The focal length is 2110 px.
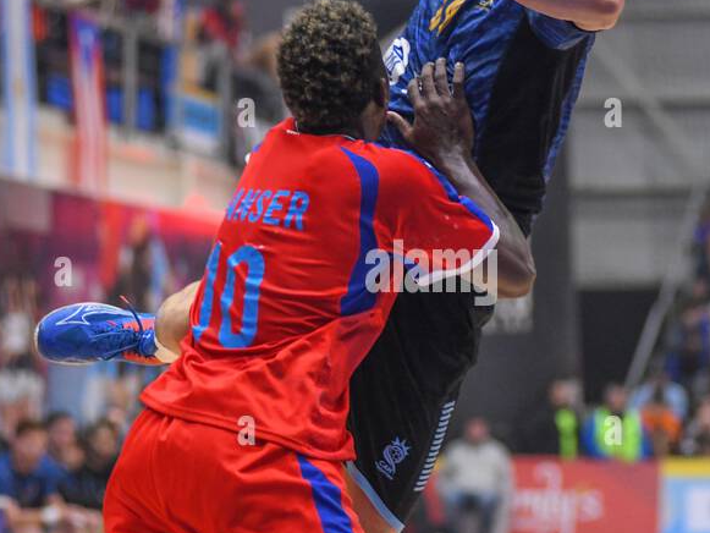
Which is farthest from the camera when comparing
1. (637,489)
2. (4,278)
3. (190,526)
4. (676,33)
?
(676,33)

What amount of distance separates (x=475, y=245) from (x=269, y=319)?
0.49 metres

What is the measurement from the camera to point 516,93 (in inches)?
205

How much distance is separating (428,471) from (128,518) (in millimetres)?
1045

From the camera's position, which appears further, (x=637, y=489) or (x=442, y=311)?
(x=637, y=489)

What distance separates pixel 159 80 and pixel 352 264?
17.7 metres

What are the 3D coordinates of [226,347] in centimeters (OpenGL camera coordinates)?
(-27, -17, -453)

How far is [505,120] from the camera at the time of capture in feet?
17.1

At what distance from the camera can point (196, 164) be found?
2240 centimetres

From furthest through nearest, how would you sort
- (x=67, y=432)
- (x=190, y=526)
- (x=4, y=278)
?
1. (x=4, y=278)
2. (x=67, y=432)
3. (x=190, y=526)

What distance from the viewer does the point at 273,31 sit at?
2958 cm

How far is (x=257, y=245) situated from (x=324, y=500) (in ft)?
1.87

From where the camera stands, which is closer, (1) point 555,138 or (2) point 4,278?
(1) point 555,138

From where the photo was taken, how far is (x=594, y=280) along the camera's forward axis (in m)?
30.7

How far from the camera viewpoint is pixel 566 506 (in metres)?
24.1

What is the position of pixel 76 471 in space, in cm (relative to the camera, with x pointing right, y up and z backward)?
(-203, -149, -1540)

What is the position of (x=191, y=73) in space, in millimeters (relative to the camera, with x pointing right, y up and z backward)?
(-1784, 2098, -23154)

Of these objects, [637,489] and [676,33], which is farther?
[676,33]

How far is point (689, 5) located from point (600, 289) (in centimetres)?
433

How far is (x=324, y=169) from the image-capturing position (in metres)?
4.49

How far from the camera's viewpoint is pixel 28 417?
641 inches

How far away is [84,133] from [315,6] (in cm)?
1534

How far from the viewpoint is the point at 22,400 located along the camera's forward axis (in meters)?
18.2
